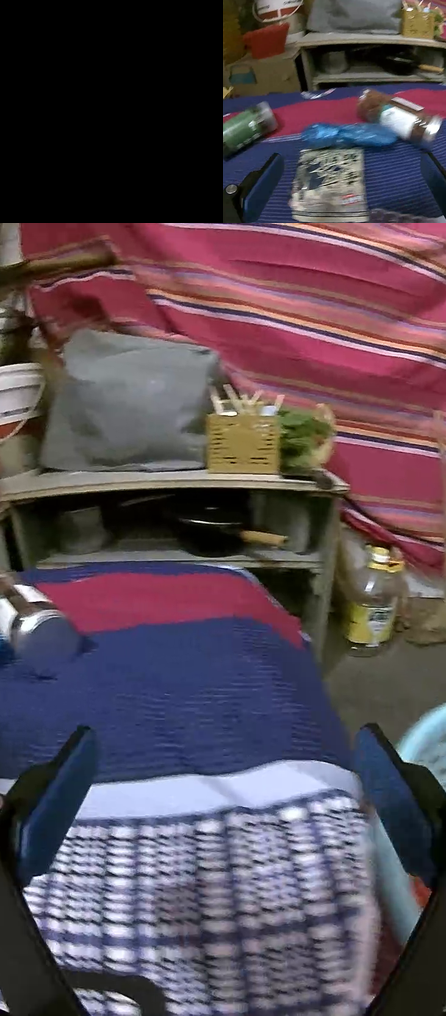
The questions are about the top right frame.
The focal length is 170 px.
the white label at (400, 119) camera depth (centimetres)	24.5
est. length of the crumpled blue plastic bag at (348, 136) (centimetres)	13.7
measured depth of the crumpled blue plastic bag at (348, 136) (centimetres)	22.8
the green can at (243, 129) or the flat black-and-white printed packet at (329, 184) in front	flat black-and-white printed packet
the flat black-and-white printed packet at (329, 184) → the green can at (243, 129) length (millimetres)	173
